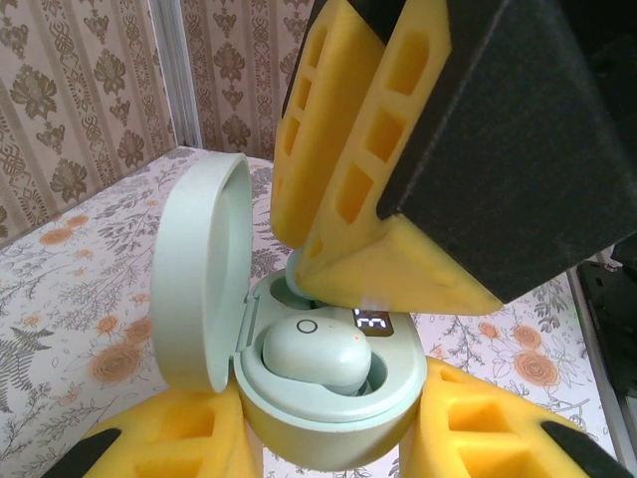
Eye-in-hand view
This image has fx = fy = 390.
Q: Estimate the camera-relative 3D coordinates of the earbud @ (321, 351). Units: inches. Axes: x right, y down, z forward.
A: 0.0, 0.8, 2.8
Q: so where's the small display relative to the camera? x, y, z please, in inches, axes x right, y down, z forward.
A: 0.5, 0.7, 3.4
